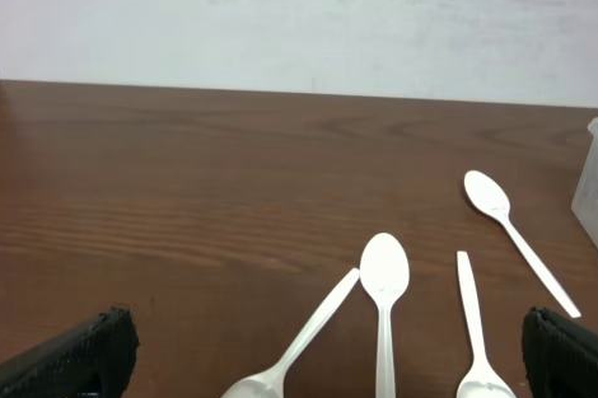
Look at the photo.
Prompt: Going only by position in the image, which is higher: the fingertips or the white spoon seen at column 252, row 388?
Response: The fingertips

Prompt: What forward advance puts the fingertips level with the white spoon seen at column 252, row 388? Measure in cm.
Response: 9.2 cm

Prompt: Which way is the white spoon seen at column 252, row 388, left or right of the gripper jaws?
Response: Left

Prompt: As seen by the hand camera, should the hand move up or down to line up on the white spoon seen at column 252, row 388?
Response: Down

